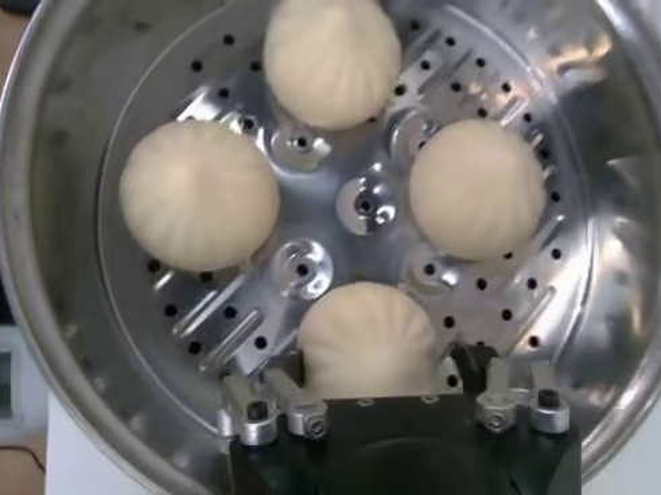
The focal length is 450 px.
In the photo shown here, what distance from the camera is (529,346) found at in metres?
0.238

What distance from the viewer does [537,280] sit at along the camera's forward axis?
240 millimetres

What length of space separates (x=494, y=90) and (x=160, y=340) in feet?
0.738

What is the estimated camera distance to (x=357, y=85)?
22.5cm

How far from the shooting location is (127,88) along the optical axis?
228 mm

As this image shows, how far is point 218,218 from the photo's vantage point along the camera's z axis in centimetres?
20.5

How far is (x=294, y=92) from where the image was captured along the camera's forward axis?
9.03 inches

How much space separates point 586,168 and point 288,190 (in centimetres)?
16.4

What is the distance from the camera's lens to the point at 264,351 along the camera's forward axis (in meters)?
0.236

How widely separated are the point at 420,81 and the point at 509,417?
0.611ft

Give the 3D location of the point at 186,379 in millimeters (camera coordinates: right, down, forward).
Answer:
(-70, 65, 223)

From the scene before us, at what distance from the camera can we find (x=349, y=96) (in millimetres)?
227

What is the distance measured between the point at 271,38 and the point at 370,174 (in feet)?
0.281

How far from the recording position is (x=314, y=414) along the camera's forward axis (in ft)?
0.479

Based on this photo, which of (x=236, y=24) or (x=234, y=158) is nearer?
(x=234, y=158)

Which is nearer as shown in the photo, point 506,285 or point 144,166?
point 144,166

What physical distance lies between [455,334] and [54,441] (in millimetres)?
319

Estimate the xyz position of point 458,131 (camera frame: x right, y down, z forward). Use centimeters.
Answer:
(6.4, -5.8, 22.0)

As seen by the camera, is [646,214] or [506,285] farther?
[506,285]

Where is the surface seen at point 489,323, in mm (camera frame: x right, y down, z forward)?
(87, 41, 238)

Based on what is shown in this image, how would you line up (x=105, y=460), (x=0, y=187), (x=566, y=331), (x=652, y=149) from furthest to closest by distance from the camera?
(x=105, y=460)
(x=566, y=331)
(x=652, y=149)
(x=0, y=187)

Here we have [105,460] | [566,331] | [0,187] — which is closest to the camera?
[0,187]

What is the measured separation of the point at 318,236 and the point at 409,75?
10.6cm
